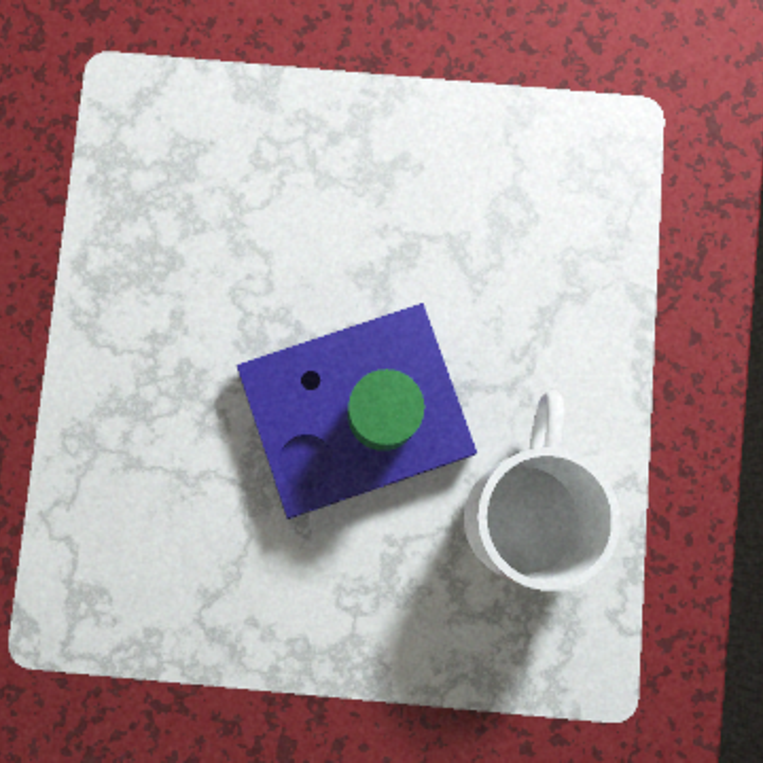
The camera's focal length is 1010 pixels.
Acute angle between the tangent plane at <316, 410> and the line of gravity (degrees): 90°
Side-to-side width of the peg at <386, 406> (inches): 1.7 inches
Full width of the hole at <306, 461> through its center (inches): 1.3 inches
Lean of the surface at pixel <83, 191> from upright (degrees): 90°
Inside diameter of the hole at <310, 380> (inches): 0.5 inches
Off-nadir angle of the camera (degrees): 9°
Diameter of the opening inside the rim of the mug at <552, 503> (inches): 2.7 inches
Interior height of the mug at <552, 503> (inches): 2.9 inches
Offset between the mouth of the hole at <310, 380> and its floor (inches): 0.6 inches
